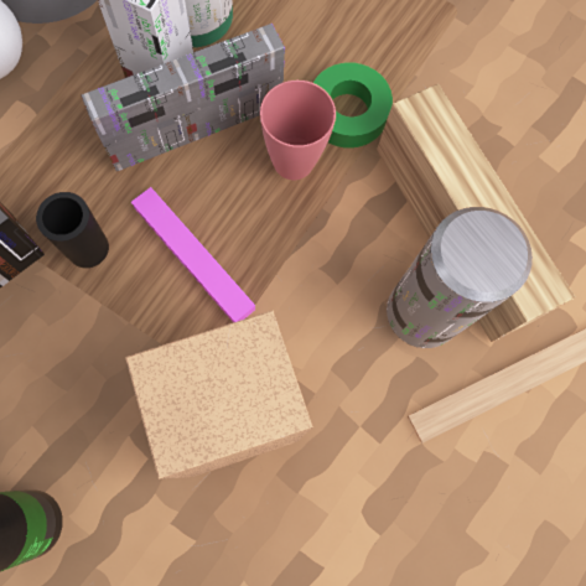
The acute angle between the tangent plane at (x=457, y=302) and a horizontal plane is 90 deg.
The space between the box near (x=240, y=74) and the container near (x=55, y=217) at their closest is 4.7 centimetres.
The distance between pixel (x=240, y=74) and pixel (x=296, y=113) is 5.0 centimetres.
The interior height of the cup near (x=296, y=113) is 6.0 centimetres.
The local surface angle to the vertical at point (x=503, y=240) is 90 deg.
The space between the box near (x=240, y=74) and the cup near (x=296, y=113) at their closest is 2.2 centimetres.
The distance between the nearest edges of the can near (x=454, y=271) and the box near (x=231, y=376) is 8.9 centimetres.
